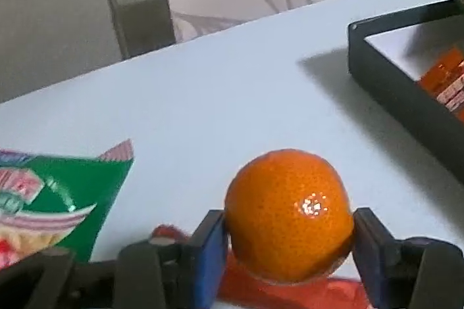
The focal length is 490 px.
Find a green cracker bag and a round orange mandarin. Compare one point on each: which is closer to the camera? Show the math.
Green cracker bag: pixel (14, 206), depth ≈ 18.8 cm
Round orange mandarin: pixel (287, 214), depth ≈ 12.5 cm
Compare the depths: 12.5 < 18.8
Answer: round orange mandarin
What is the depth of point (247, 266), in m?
0.132
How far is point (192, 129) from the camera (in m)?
0.325
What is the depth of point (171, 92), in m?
0.361
